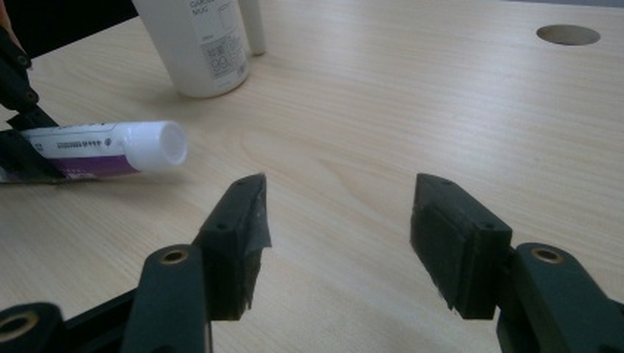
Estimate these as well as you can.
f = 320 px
Q: If a gripper meant to grasp the leftmost of the white mug at column 193, row 28 or the tube at column 91, row 150 in the image slipped onto the other one, which did it end up grasping?
A: the white mug
Q: Panning which way, right or left, would bring the tube at column 91, row 150 through the centre of the view before it exits?
A: left
Q: With y measured upward from the image's bottom edge, is the y of the white mug at column 193, row 28 less than the y of the tube at column 91, row 150?
A: no
Q: Would a gripper nudging the white mug at column 193, row 28 straight to the image's vertical midline push it right or left?
A: right
